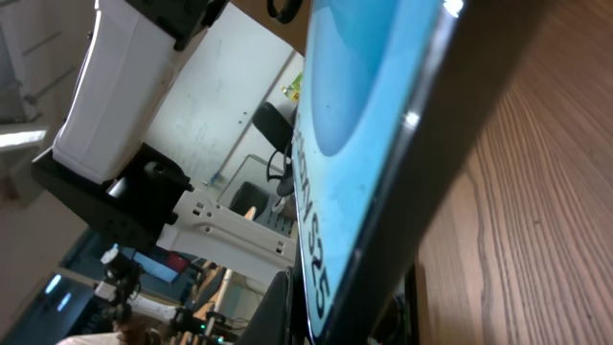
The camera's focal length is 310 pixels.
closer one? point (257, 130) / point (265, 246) Point (265, 246).
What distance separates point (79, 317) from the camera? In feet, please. ~11.3 ft.
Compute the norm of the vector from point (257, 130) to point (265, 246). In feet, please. ~8.9 ft.
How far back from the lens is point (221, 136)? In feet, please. ~10.1 ft.
